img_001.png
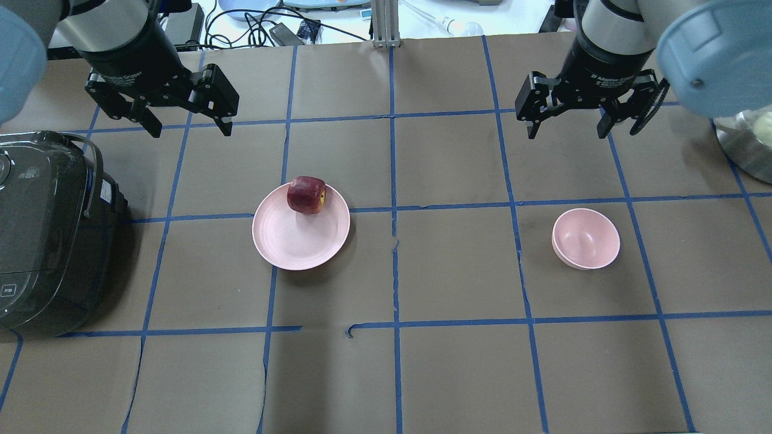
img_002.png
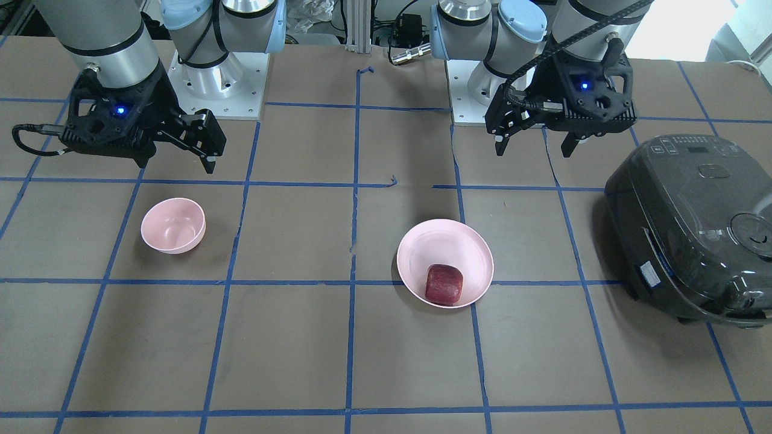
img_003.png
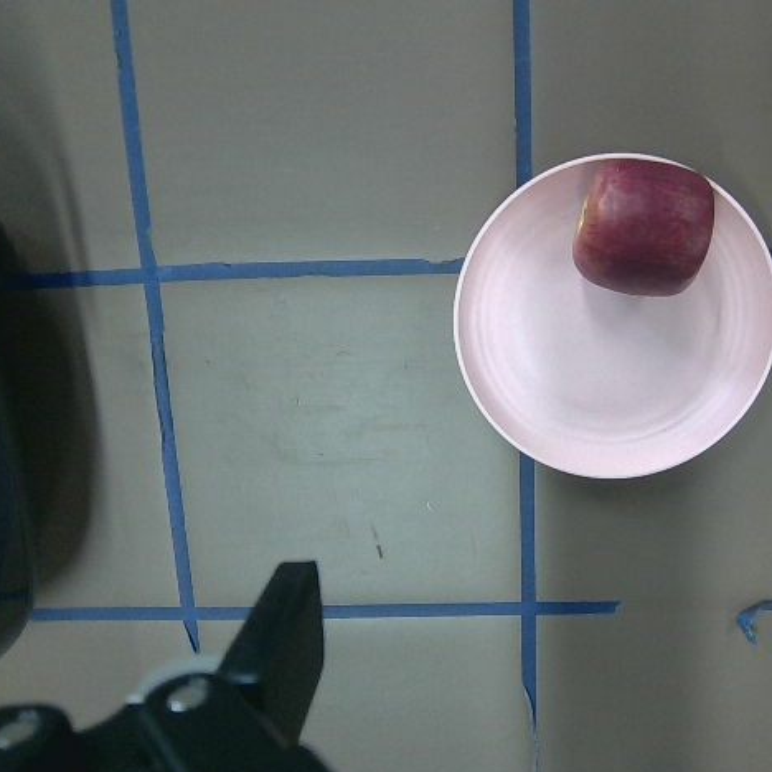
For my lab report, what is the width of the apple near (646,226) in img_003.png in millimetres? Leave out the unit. 70
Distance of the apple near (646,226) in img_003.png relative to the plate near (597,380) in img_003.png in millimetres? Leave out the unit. 123
